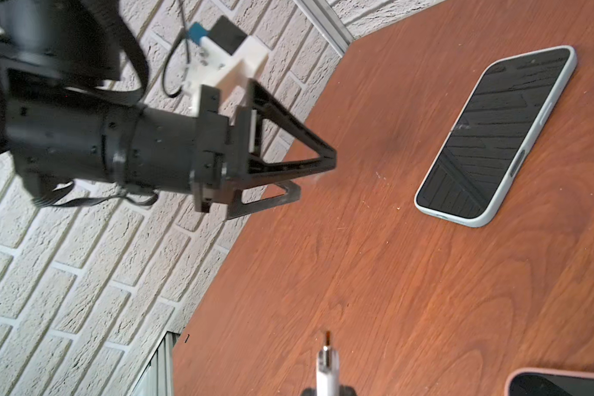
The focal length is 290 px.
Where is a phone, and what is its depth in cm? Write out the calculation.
Location: (520, 87)
Opposite edges: (446, 219), (539, 50)
Size in the image = sqrt((539 - 446)**2 + (219 - 50)**2) = 193 px
True size ~ 15.6 cm
Distance = focal length * true size / size in the image = 290 * 15.6 / 193 = 23.4 cm
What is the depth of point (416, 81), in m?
0.38
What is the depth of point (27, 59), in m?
0.17
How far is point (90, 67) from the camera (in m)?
0.18
